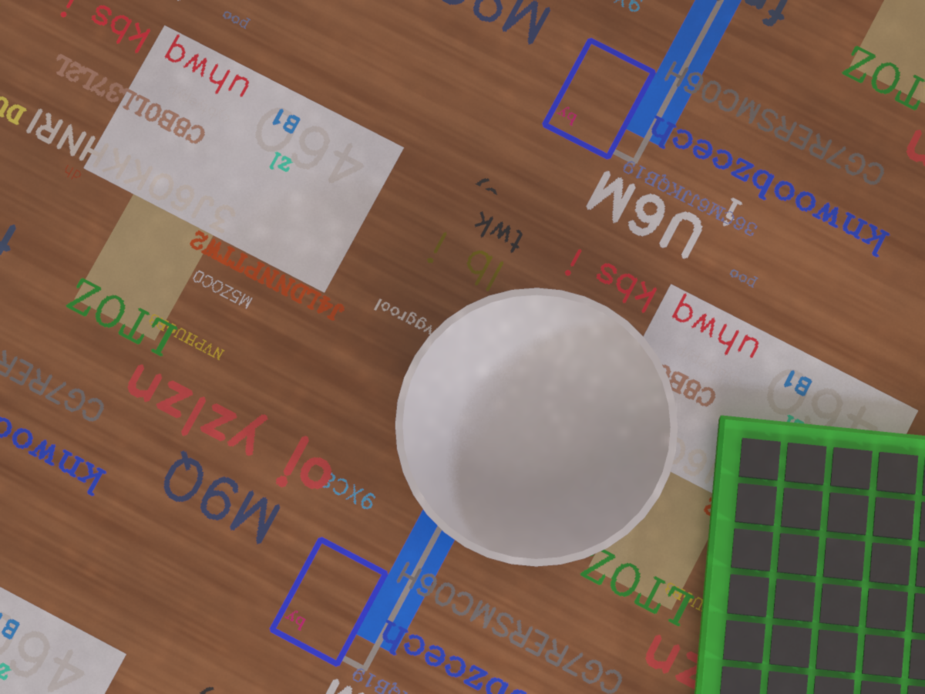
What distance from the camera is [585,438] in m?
1.332

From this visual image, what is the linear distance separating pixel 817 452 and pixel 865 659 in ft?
0.287

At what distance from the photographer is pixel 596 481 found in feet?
4.355

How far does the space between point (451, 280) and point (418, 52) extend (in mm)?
101

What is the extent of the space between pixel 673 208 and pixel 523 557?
17.0 cm

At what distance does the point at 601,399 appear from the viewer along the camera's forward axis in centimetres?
133.4

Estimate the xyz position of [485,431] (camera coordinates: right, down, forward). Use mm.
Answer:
(10, 35, 1332)

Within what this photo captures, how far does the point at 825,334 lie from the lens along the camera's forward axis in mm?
1345

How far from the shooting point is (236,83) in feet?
4.483

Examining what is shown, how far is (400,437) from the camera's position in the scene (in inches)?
51.34

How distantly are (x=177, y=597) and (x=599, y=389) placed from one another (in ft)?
0.642

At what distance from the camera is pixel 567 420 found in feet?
4.374

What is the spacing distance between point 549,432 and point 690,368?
0.217 feet

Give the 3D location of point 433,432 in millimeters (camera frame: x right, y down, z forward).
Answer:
(-12, 35, 1323)

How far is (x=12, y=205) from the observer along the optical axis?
1.355 metres

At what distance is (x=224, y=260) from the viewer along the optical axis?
135.1 centimetres

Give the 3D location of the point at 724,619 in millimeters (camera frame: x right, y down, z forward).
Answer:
(107, 112, 1307)

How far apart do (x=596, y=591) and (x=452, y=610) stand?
0.060m
